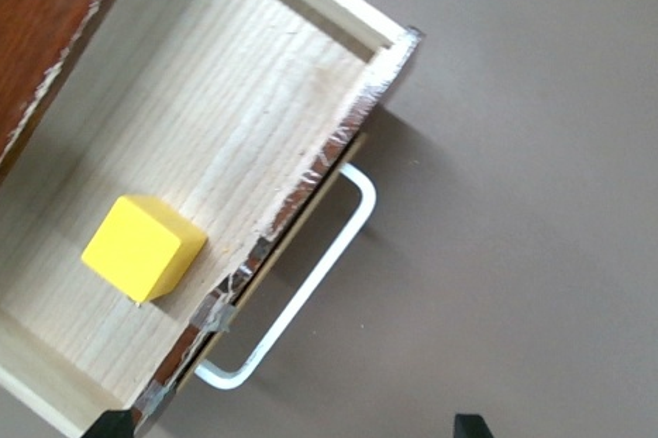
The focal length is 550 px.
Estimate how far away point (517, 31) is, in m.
0.459
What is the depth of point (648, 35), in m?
0.444
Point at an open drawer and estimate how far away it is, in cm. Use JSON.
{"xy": [164, 171], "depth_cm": 37.8}
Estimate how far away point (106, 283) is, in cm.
38.7
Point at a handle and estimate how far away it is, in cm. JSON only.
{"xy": [302, 296], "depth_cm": 34.1}
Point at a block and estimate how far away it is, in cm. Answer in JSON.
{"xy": [143, 247], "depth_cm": 33.1}
